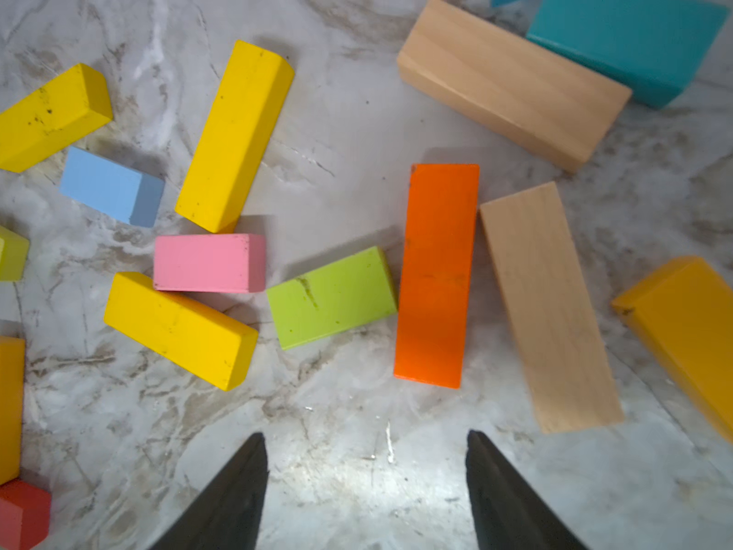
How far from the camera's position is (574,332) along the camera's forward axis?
0.388 feet

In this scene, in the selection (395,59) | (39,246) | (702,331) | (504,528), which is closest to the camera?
(504,528)

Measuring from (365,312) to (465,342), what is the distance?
48 mm

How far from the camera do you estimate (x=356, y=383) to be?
156 millimetres

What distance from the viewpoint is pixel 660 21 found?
0.365 ft

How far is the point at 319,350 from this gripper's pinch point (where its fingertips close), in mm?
72

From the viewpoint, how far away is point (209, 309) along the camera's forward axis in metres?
0.17

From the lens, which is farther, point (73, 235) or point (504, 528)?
point (73, 235)

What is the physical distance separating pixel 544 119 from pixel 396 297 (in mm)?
90

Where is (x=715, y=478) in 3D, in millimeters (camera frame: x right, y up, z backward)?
(135, -73, -119)

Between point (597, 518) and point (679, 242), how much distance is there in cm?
11.1

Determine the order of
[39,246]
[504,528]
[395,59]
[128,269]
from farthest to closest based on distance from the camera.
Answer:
[39,246], [128,269], [395,59], [504,528]

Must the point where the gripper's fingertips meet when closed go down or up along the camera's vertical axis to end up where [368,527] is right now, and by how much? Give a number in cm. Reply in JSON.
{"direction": "down", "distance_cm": 6.7}

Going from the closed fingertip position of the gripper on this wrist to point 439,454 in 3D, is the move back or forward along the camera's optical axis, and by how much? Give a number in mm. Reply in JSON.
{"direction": "forward", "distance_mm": 50}

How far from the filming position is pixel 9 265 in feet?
0.69

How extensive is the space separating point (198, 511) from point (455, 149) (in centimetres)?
14.9

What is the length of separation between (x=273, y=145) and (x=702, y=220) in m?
0.19

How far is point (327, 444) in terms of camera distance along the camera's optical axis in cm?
16.0

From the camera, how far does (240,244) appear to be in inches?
6.10

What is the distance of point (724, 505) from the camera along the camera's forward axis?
4.66 inches

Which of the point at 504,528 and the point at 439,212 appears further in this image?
the point at 439,212

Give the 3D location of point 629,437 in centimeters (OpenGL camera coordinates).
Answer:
(10.8, -6.2, -12.6)

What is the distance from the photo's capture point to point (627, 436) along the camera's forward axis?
0.13 m

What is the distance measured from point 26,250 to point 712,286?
1.231 ft

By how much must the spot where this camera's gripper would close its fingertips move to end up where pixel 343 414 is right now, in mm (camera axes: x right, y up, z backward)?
(-13, -16, -62)

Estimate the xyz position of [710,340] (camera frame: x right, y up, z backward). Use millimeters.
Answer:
(121, -21, -108)

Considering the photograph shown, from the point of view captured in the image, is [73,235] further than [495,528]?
Yes
